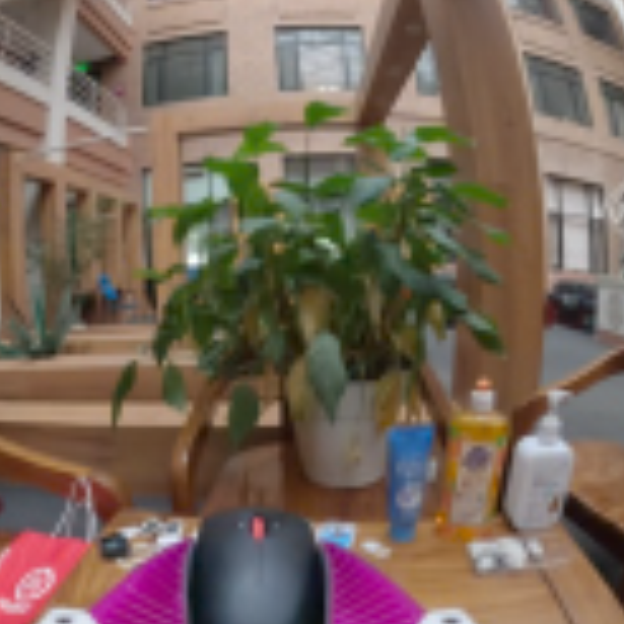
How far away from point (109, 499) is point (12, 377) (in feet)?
5.995

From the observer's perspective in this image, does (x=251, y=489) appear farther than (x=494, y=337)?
Yes

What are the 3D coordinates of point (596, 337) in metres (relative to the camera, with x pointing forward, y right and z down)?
(5.713, 4.351, 0.194)

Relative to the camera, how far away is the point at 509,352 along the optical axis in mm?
1617

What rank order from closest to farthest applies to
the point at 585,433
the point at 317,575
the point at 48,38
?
the point at 317,575
the point at 585,433
the point at 48,38

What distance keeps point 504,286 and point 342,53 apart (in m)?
7.070

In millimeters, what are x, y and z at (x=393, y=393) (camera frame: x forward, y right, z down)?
(938, 178, 170)

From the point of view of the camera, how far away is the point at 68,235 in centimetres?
554.3

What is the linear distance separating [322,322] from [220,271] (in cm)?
36.3

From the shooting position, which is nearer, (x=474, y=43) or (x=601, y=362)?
(x=601, y=362)

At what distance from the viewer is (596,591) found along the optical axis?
1.215 ft

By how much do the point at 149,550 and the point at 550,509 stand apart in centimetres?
56.2

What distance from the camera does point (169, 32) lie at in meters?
7.152

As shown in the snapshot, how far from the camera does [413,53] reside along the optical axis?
273.0 cm

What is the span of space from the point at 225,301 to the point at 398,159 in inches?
23.34

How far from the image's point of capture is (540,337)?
161.0cm

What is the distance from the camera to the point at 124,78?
23.908 feet

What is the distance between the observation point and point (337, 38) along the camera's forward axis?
22.772ft

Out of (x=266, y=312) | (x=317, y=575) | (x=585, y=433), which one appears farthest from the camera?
(x=585, y=433)

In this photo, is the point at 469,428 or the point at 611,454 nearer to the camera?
the point at 469,428

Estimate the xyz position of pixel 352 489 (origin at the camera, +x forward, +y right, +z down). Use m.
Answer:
(0.984, 0.104, 0.411)

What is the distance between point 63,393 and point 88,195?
5445mm

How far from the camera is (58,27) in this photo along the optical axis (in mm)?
5093
